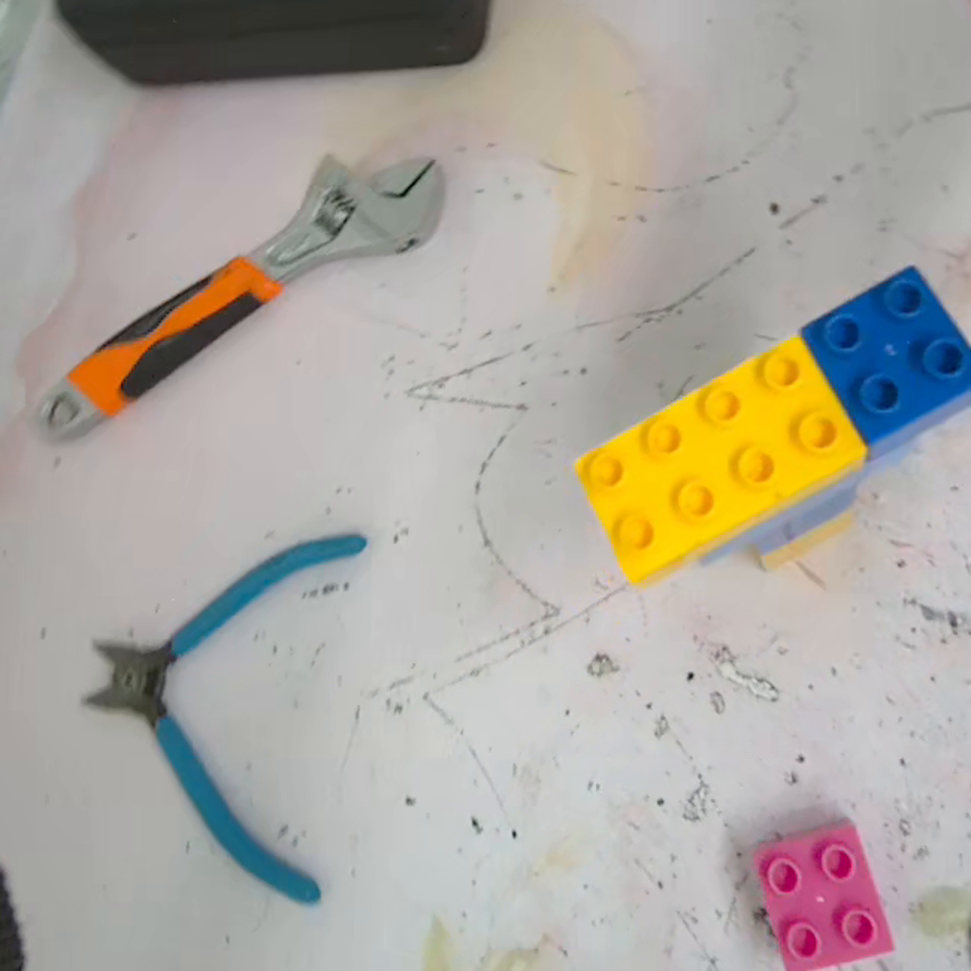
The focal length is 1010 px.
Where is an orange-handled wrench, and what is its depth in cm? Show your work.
Location: (360, 218)
Edges: (70, 371), (435, 166)
Apparent span = √((435 − 70)² + (371 − 166)²) = 419 px
Physical span ≈ 17.5 cm
Distance = focal length × physical span ÷ apparent span = 1010 × 17.5 ÷ 419 = 42.2 cm
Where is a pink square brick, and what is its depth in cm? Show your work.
Location: (819, 877)
Edges: (767, 915), (875, 885)
Apparent span = √((875 − 767)² + (915 − 885)²) = 112 px
Physical span ≈ 3.2 cm
Distance = focal length × physical span ÷ apparent span = 1010 × 3.2 ÷ 112 = 28.9 cm
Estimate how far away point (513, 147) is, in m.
0.423
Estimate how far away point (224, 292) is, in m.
0.421
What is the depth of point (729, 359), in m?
0.370
